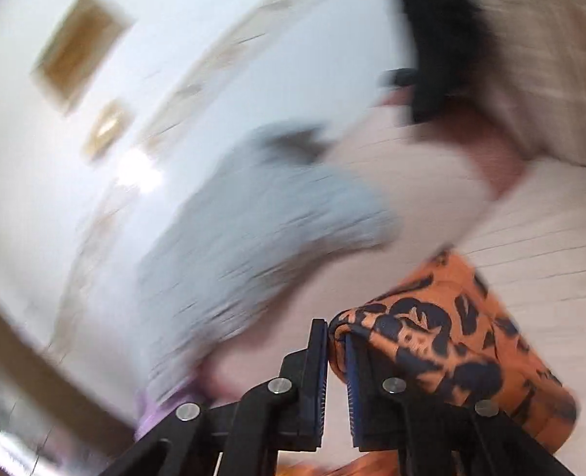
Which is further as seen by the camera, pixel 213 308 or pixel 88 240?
pixel 88 240

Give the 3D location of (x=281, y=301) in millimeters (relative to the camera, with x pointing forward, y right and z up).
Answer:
(489, -20, -104)

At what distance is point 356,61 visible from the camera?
62.2 centimetres

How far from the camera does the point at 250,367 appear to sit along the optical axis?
542mm

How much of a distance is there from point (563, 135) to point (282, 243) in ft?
1.471

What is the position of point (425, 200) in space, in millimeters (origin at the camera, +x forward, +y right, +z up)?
(420, 199, 58)

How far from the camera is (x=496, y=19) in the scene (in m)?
0.240

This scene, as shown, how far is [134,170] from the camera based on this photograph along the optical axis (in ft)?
2.412

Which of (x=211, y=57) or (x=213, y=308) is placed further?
(x=211, y=57)

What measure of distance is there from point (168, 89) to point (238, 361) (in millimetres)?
666

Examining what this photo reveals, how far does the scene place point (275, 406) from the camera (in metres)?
0.067

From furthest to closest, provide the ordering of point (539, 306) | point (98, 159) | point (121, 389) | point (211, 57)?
point (121, 389) → point (98, 159) → point (211, 57) → point (539, 306)

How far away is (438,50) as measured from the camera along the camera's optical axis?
32.0 centimetres

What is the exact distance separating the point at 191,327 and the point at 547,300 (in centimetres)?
51.2

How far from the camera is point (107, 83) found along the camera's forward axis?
64.8cm

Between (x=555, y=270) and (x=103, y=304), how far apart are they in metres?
1.191

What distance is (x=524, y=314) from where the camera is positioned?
0.727 feet
